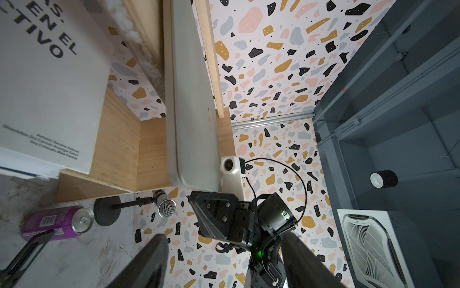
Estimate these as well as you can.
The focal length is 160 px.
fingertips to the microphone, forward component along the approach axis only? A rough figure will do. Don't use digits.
Thirty centimetres.
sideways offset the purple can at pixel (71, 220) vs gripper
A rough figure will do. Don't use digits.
Thirty-three centimetres to the left.
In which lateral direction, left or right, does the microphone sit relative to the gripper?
Left.
